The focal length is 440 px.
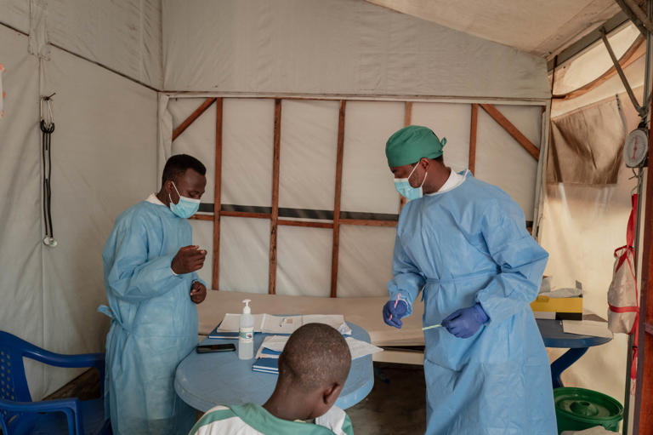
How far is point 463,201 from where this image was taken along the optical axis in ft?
5.81

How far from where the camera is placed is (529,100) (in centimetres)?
372

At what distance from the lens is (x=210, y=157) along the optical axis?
417cm

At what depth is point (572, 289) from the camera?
2.73 metres

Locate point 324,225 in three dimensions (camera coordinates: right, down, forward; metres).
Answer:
(-0.02, 0.07, 4.02)

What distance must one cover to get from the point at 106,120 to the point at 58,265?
1.13m

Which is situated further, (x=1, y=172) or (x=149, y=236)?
(x=1, y=172)

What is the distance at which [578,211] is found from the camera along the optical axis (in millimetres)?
3166

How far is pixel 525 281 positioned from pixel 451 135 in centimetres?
247

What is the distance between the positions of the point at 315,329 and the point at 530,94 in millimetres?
3447

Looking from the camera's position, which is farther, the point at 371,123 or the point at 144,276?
the point at 371,123

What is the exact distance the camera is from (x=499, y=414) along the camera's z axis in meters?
1.66

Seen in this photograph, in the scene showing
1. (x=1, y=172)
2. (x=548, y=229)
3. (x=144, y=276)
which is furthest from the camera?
(x=548, y=229)

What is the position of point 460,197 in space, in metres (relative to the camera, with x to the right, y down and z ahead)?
(0.54, -0.08, 1.79)

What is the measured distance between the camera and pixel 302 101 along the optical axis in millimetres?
4012

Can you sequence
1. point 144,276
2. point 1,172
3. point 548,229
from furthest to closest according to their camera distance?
point 548,229
point 1,172
point 144,276

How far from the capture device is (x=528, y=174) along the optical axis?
3840mm

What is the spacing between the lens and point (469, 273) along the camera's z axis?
1.77m

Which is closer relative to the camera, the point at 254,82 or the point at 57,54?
the point at 57,54

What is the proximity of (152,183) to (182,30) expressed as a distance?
4.68ft

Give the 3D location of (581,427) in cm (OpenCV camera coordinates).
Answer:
(130, 108, 227)

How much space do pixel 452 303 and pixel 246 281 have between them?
8.96ft

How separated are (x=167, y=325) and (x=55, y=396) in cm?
150
